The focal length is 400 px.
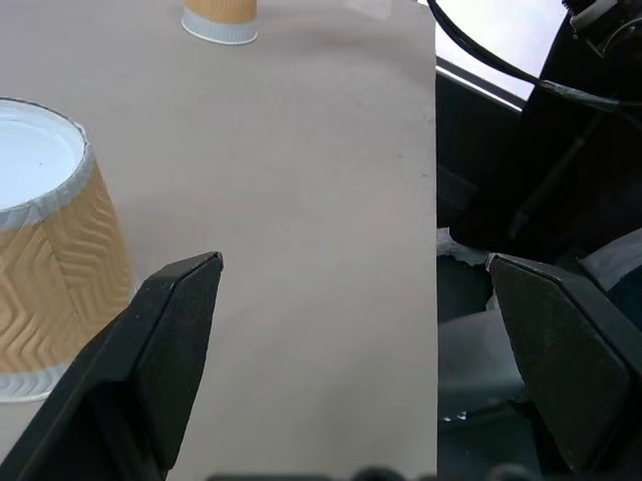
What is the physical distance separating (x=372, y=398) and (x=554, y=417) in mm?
109

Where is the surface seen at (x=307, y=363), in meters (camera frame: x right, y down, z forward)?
(-0.006, 0.055, 0.179)

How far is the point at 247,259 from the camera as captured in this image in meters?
0.21

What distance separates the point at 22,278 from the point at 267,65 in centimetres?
30.4

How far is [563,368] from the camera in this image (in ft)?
0.24

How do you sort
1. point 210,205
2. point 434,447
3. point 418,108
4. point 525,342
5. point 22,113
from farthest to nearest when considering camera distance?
1. point 418,108
2. point 210,205
3. point 434,447
4. point 22,113
5. point 525,342

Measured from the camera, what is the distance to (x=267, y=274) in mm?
207

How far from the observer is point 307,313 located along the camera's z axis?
0.647ft

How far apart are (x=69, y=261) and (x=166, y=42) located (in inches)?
11.51

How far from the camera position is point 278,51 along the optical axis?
387 mm

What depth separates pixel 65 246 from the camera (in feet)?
0.39

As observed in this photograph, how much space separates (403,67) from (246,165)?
26.8cm

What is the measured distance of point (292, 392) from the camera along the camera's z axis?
0.17 meters

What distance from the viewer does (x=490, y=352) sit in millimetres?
367

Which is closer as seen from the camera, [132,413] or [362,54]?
[132,413]

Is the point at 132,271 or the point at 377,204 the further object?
the point at 377,204

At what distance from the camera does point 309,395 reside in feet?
0.55

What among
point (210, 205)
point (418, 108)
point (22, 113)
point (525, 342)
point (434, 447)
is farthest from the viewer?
point (418, 108)

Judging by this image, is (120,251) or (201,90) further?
(201,90)

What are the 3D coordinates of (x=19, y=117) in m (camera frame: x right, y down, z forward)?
(-0.092, -0.037, 0.120)

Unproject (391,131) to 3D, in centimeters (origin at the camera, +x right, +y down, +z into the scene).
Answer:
(6.0, -9.3, 33.9)

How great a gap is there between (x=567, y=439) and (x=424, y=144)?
11.65 inches

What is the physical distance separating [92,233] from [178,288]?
0.07 m
